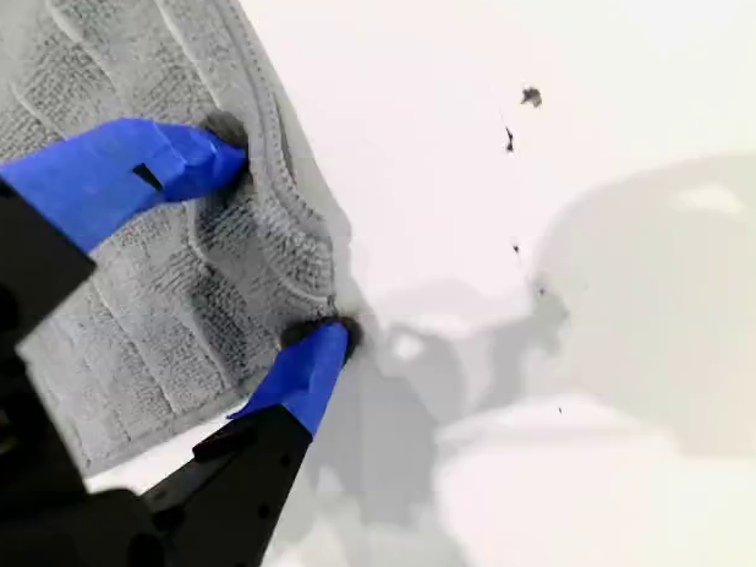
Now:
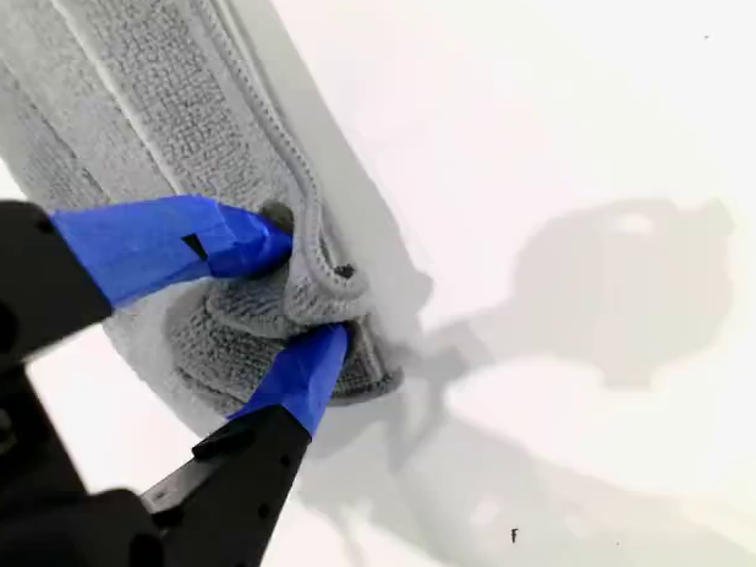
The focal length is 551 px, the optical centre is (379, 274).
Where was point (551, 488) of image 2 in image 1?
out of view
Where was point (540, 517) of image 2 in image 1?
out of view
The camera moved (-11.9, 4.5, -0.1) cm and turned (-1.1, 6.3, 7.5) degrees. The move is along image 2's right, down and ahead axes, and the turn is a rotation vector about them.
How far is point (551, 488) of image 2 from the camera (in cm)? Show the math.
In image 1: out of view, so can't triangulate
Depth ≈ 18.9 cm
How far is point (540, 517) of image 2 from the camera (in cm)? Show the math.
In image 1: out of view, so can't triangulate
Depth ≈ 19.3 cm
